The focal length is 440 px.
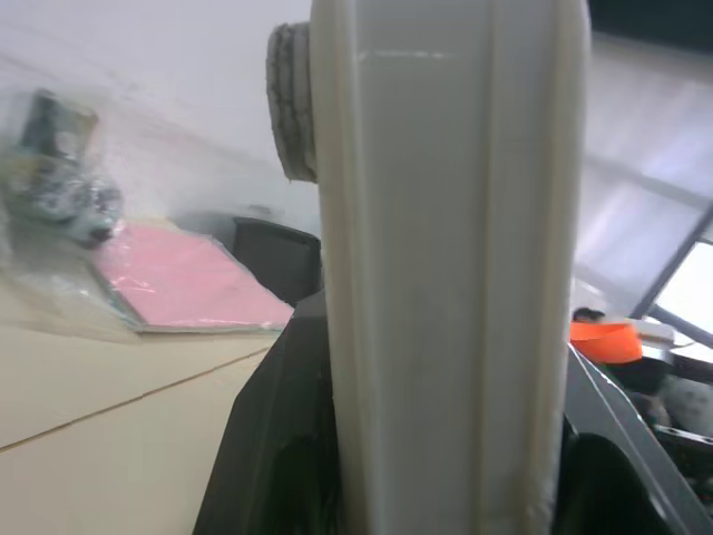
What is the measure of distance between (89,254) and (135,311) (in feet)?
0.332

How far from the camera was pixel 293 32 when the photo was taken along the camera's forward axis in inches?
2.49

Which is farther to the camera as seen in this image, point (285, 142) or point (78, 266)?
point (78, 266)

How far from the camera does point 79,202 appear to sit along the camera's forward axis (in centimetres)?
52.3

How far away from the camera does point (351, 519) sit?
0.063 metres

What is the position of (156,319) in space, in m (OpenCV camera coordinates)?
(-0.253, 0.064, 0.555)

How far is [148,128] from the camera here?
773 millimetres

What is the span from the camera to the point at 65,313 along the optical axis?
491 millimetres

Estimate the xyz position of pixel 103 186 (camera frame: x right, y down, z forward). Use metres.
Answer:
(-0.312, -0.102, 0.536)

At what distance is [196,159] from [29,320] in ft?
1.609

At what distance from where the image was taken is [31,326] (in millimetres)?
451

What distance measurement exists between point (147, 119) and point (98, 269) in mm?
326

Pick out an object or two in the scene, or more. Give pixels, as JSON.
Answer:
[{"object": "flat white rounded-edge plastic box", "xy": [446, 268]}, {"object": "flat pink packet", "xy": [188, 285]}, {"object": "beige worktop", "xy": [99, 435]}]

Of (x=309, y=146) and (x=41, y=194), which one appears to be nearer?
(x=309, y=146)

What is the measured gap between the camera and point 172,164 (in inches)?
32.82

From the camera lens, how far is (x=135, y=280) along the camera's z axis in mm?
604

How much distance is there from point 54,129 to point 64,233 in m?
0.125
